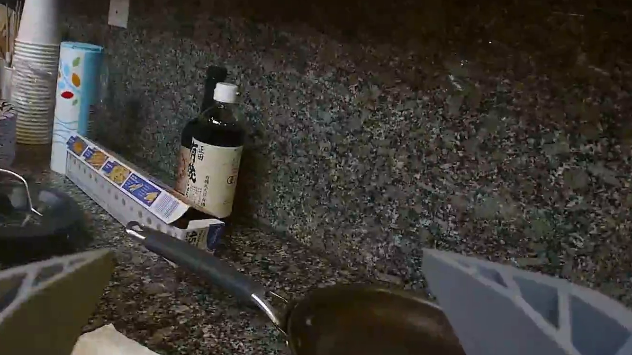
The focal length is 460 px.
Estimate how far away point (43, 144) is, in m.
0.848
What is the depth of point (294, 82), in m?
0.640
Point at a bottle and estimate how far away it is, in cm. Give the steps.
Pixel: (216, 147)
Opposite edges: (191, 145), (242, 152)
Apparent size = √((242 − 191)² + (152 − 145)²) = 51 px
Actual size ≈ 6.7 cm
Depth = focal length × actual size ÷ apparent size = 460 × 6.7 ÷ 51 = 60.4 cm
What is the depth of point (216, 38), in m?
0.735
